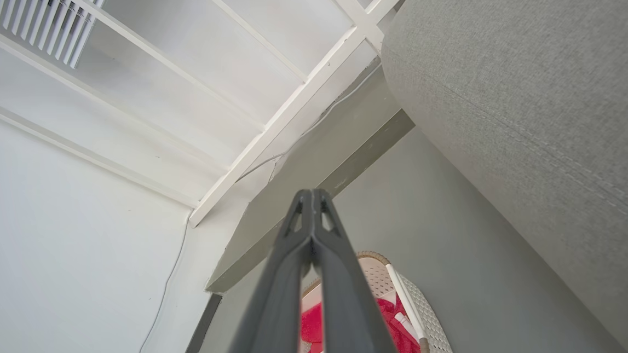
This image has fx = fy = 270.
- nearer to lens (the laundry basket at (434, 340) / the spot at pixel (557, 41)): the spot at pixel (557, 41)
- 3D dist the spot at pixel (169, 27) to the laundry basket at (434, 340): 1026 mm
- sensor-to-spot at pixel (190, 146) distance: 806 mm
